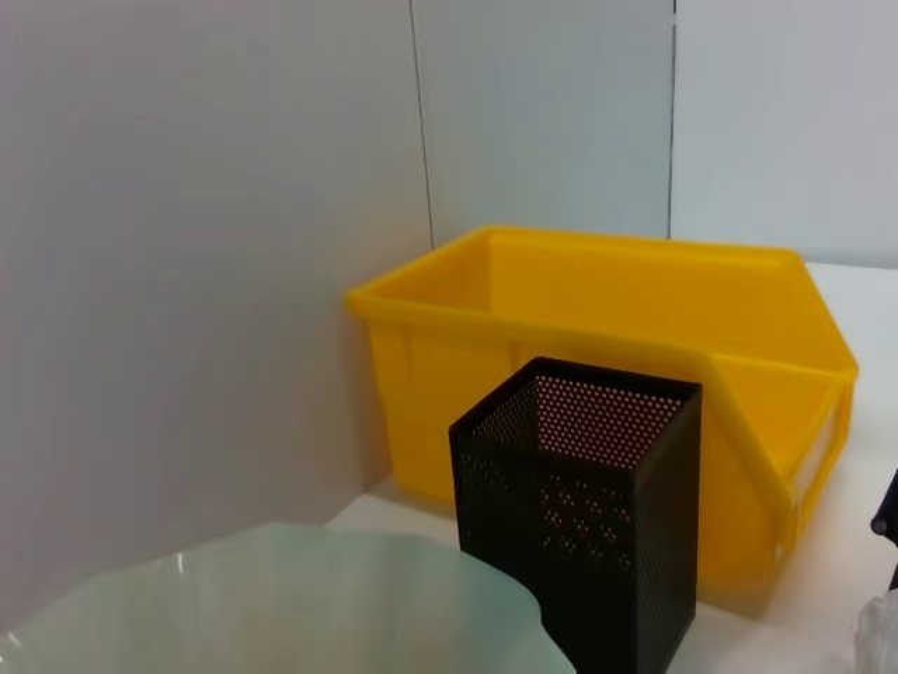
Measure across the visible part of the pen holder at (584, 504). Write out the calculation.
Real size ~ 9.7 cm
Edges: (456, 513), (697, 518)
Apparent size = sqrt((697 - 456)**2 + (518 - 513)**2) = 241 px
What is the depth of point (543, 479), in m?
0.294
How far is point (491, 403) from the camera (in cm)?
33.9
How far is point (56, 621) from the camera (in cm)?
30.8
